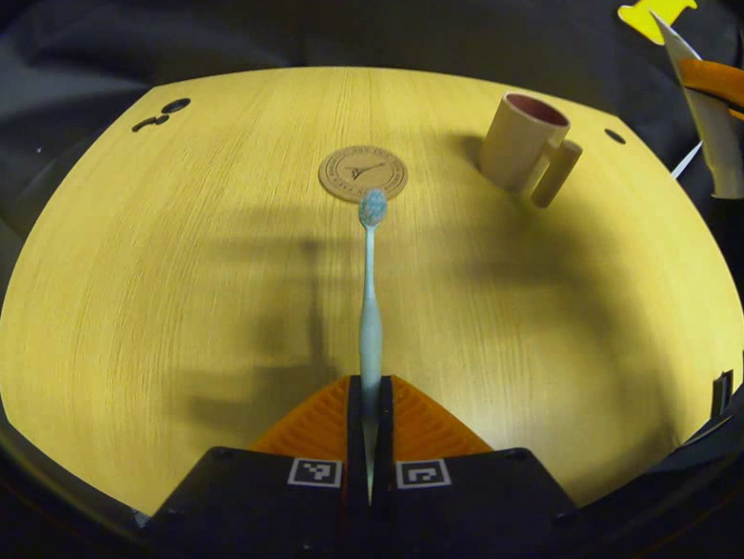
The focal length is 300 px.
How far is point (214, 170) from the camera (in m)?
0.297
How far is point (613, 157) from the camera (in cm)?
41.3
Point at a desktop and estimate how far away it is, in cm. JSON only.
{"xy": [165, 278], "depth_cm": 21.8}
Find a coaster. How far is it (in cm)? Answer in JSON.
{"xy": [363, 173], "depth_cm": 30.5}
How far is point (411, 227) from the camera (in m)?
0.267
